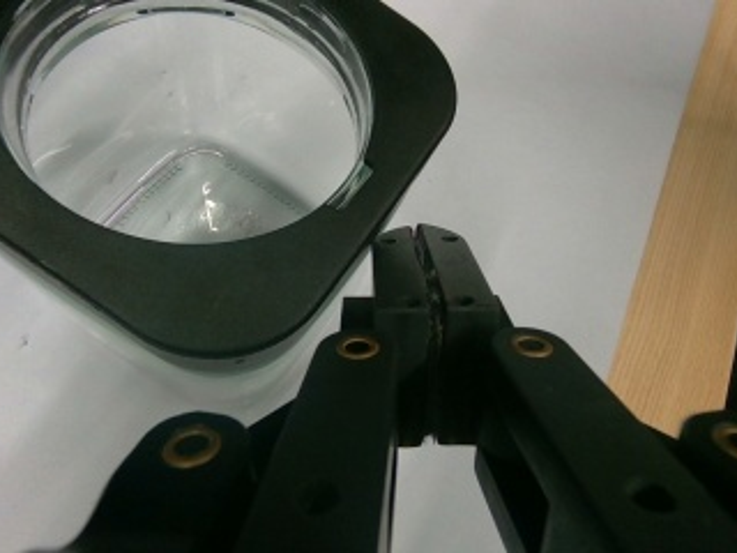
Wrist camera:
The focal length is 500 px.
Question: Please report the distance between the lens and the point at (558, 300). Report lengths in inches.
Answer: Approx. 7.3in

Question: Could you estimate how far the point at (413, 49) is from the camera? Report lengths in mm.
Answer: Approx. 93mm

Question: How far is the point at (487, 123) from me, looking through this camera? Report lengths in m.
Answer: Approx. 0.208m

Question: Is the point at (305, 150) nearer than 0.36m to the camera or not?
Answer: Yes

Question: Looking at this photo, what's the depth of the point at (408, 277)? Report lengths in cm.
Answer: Approx. 7.3cm

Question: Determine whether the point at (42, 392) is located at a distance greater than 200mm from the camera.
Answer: No

